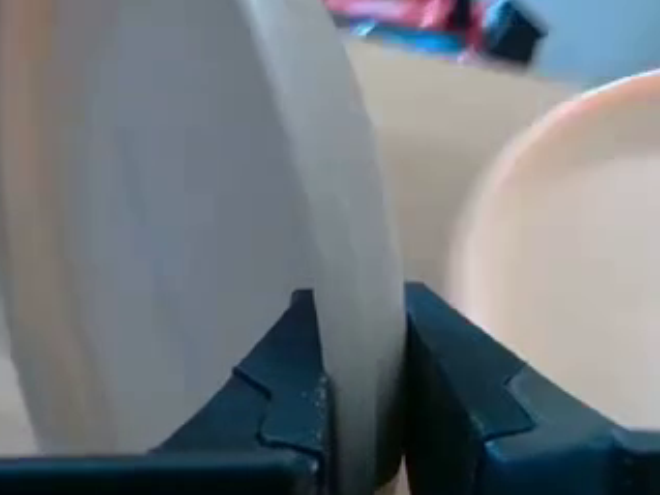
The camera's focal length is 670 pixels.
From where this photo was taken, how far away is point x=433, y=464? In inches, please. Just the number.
3.3
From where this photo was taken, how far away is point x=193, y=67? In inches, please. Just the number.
5.8
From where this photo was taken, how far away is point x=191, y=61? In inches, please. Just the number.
5.7
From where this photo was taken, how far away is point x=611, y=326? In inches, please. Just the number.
9.7
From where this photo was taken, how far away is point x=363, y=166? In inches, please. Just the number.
3.4
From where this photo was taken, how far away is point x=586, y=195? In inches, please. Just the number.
10.2
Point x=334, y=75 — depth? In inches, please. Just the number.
3.4
